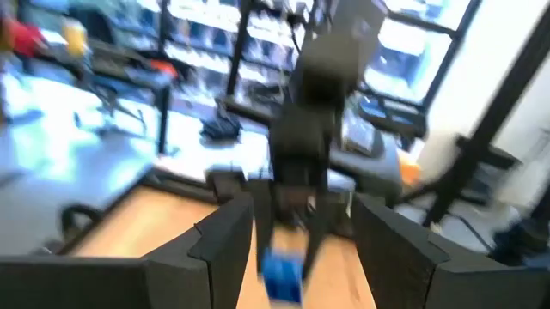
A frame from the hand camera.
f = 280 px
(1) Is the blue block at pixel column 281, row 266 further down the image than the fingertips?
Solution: Yes.
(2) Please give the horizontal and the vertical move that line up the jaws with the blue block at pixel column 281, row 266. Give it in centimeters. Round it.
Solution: It needs 1 cm to the left and 11 cm down.
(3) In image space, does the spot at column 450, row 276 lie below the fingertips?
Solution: Yes.
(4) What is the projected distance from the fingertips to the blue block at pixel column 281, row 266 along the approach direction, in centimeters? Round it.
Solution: 9 cm from the fingertips.
